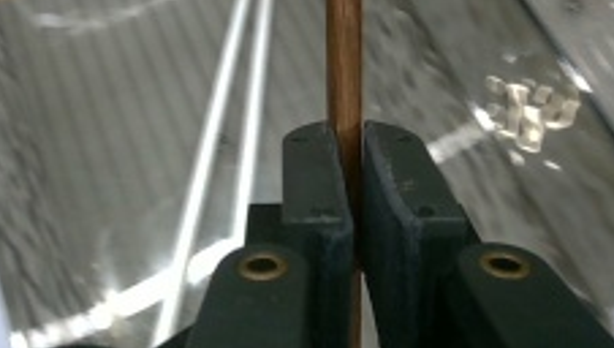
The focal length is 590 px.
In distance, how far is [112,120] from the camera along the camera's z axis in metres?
0.259

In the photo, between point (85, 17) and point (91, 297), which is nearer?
point (91, 297)

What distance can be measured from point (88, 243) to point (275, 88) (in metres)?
0.104

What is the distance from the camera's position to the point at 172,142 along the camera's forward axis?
0.257 metres

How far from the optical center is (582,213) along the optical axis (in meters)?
0.221

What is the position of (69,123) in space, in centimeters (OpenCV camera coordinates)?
(-10.5, -2.2, 25.8)

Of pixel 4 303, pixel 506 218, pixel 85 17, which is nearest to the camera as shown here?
pixel 4 303

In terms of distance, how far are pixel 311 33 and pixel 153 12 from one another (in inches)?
3.00

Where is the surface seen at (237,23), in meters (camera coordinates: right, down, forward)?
(-0.033, -0.072, 0.274)

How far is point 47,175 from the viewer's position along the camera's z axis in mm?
251

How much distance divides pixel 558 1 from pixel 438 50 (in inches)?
2.82

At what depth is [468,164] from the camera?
0.854 feet

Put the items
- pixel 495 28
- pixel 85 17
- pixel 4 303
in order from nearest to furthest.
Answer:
pixel 4 303
pixel 495 28
pixel 85 17

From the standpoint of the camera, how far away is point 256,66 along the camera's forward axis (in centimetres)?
26.8

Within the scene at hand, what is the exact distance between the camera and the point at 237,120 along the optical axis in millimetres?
261

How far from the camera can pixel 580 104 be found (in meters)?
0.195

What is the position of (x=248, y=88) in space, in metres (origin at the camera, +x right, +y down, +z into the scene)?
(-0.027, -0.039, 0.265)

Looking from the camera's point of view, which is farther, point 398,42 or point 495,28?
point 398,42

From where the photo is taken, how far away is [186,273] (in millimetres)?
240

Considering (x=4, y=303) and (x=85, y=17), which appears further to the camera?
(x=85, y=17)

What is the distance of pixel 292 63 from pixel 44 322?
0.150m

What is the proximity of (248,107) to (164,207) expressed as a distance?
0.057 metres
